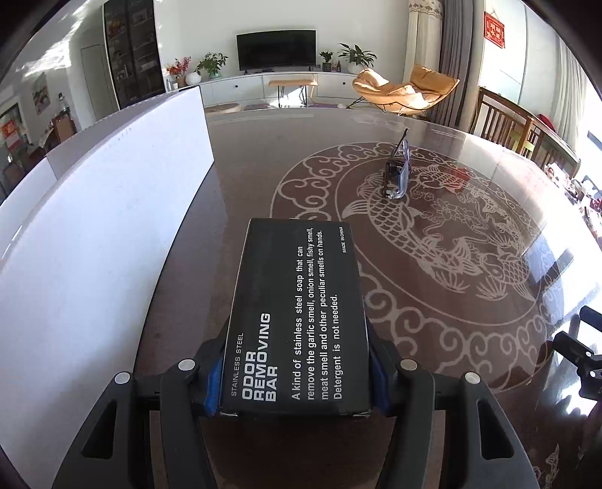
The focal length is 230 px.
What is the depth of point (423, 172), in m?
0.247
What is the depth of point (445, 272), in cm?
15.2
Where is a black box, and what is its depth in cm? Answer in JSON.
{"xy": [295, 355], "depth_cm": 8.4}
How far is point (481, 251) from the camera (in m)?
0.165
